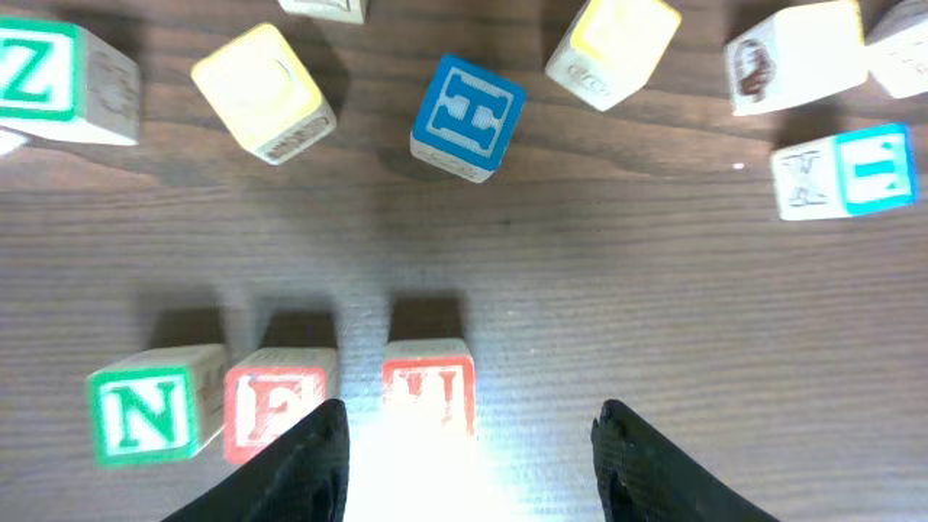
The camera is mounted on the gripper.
**Question:** Which is horizontally closer to the left edge of the image, the wooden cube at <798, 58> or the wooden block at <155, 392>?
**Answer:** the wooden block

**Question:** Turning the picture a quarter turn clockwise, is the wooden cube at <798, 58> then above or below the wooden block at <155, 392>?
**Answer:** below

